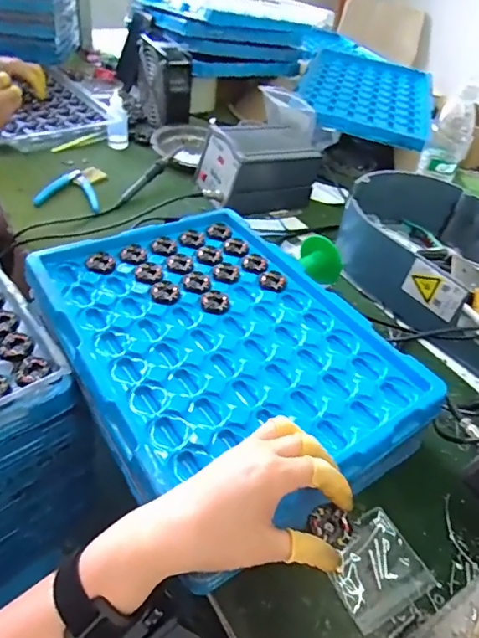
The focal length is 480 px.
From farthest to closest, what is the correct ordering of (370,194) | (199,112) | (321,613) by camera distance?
(199,112) → (370,194) → (321,613)

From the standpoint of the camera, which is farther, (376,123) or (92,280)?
(376,123)

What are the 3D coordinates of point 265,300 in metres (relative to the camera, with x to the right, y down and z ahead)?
(0.029, -0.021, 0.531)

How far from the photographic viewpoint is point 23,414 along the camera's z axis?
431 mm

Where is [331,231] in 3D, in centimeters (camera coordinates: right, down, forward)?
(14.5, -13.9, 75.6)

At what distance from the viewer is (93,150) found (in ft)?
2.885

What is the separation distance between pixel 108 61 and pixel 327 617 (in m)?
1.273

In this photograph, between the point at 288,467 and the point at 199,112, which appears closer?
the point at 288,467

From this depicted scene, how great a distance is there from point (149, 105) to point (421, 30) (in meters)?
1.965

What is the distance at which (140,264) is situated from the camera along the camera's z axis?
0.544 m

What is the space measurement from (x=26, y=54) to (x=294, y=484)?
1.158 meters

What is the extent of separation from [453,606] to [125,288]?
0.410 meters

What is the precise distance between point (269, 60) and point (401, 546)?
0.965 m

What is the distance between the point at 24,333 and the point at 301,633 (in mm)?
374

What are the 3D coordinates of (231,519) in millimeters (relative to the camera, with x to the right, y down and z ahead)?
(-5, 126, 299)

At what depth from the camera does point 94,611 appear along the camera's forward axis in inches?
11.44

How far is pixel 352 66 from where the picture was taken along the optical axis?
1092 mm

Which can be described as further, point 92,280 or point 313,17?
point 313,17

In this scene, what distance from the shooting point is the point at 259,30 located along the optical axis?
0.954 m

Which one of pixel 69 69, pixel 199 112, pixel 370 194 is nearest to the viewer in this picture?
pixel 370 194

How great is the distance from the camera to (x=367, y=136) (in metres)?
0.860

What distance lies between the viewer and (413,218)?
75.0 centimetres

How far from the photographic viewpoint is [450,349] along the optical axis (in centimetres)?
59.2
